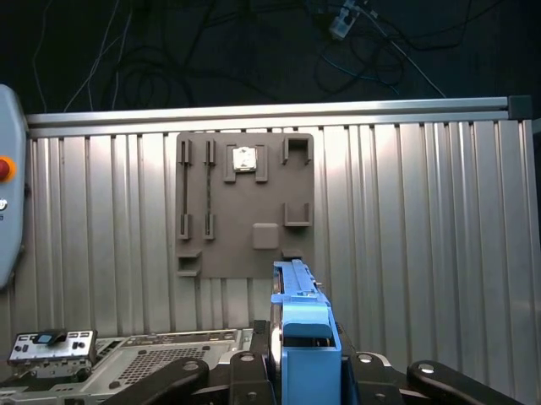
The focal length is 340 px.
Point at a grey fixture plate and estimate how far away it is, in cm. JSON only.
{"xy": [246, 203], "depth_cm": 49.9}
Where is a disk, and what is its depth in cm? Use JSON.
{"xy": [302, 325], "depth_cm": 10.9}
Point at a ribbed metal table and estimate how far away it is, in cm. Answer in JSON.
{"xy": [423, 236], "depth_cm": 51.2}
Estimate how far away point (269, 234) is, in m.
0.36
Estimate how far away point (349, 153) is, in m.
0.52
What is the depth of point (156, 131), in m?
0.51
